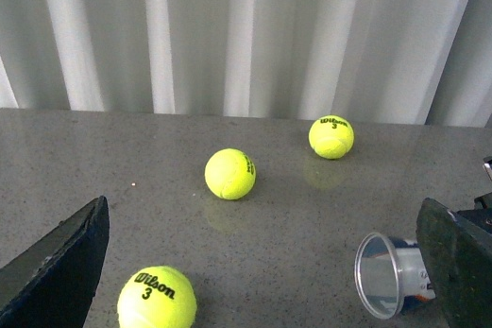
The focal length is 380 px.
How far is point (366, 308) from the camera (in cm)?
37.4
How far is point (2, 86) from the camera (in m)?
0.66
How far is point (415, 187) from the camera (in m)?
0.55
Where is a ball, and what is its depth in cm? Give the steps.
Location: (157, 301)
Endpoints: (118, 317), (194, 298)
Apparent size = √((194 − 118)² + (317 − 298)²) = 78 px
Real size ≈ 6.4 cm
Depth = focal length × real size / apparent size = 380 × 6.4 / 78 = 31.2 cm
